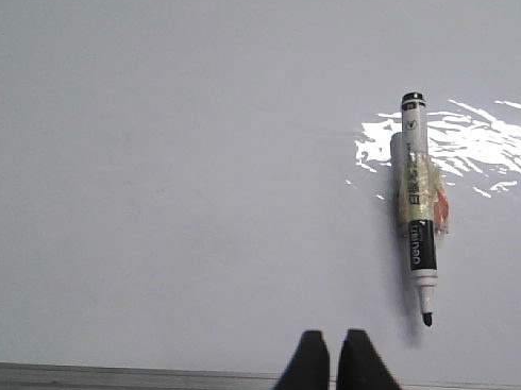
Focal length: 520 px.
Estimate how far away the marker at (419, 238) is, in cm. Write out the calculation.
Actual size ~ 13.3 cm
Edges: (413, 92), (423, 321)
Size in the image = sqrt((423 - 413)**2 + (321 - 92)**2) = 229 px
Depth = focal length * actual size / size in the image = 520 * 13.3 / 229 = 30.2 cm
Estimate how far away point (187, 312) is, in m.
0.290
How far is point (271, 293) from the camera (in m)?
0.296
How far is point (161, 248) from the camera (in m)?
0.302
